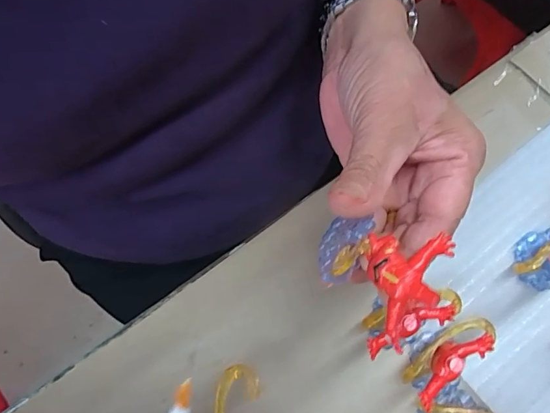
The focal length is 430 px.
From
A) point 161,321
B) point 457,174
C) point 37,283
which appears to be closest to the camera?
point 457,174

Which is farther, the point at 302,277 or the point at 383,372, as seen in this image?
the point at 302,277

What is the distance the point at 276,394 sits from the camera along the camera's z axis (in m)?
0.261

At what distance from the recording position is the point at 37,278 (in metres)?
1.106

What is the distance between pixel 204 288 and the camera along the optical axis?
0.938ft

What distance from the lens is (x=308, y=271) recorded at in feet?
0.918

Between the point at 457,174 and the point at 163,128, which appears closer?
the point at 457,174

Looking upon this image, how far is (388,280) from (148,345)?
0.594ft

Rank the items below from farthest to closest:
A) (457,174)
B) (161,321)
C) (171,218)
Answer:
1. (171,218)
2. (161,321)
3. (457,174)

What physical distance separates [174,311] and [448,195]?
0.619 feet

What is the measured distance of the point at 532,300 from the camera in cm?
24.3

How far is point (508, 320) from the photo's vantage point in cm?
24.6

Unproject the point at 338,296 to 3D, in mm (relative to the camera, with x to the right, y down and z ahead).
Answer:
(41, 57, 270)

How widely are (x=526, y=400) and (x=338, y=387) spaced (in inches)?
4.30

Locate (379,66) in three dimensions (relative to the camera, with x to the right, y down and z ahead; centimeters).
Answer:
(4.9, -6.6, 19.6)

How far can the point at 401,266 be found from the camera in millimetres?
168

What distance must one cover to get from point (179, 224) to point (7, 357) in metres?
0.908

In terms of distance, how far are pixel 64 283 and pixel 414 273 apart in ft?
3.565

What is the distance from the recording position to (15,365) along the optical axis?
3.350ft

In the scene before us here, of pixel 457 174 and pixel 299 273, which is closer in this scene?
pixel 457 174

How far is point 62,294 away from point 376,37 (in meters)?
1.068

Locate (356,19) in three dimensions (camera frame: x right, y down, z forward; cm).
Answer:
(4.5, -10.1, 23.0)

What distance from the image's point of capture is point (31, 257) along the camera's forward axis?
1132 millimetres
